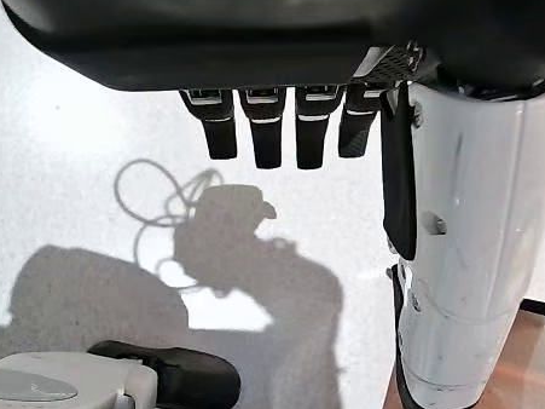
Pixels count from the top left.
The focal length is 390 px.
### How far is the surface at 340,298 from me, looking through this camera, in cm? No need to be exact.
Approximately 50 cm.

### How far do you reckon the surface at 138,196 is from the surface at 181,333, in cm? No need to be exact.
Approximately 17 cm.

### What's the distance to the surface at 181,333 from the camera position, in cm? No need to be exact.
Approximately 45 cm.

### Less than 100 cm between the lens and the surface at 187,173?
Yes.

